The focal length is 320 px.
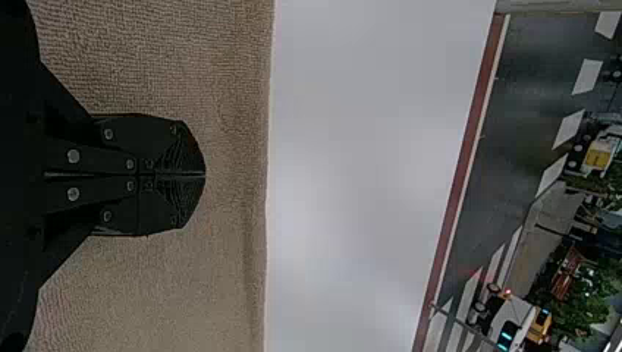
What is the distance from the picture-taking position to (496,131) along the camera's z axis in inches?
122.28

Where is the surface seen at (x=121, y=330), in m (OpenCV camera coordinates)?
(-0.130, 0.107, 0.214)

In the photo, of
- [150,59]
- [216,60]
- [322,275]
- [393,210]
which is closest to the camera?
[150,59]

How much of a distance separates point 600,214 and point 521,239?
355.3 centimetres

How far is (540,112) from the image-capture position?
13.217 ft

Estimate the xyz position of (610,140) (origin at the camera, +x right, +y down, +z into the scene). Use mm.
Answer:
(6453, -745, 6777)

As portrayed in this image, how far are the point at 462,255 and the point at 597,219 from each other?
21.053 feet

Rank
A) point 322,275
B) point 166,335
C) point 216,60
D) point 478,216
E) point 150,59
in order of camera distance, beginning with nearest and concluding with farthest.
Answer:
1. point 150,59
2. point 216,60
3. point 166,335
4. point 322,275
5. point 478,216

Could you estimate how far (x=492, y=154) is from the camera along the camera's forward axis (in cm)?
324.4

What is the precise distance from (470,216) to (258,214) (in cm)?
358.2

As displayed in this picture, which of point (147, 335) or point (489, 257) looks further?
point (489, 257)

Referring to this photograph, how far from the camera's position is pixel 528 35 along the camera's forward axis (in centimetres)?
291.4

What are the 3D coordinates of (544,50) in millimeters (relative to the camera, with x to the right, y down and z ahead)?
(2512, -1335, 3379)

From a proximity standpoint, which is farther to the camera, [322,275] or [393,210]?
[393,210]

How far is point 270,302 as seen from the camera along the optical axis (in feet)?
1.022

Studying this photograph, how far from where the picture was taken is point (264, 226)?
0.272 m

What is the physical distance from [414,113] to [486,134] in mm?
2992

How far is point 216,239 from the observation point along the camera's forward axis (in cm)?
24.4

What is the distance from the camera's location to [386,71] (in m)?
0.320

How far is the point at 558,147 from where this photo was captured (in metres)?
5.547

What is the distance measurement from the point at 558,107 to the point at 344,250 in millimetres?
5669

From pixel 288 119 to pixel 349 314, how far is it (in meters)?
0.303
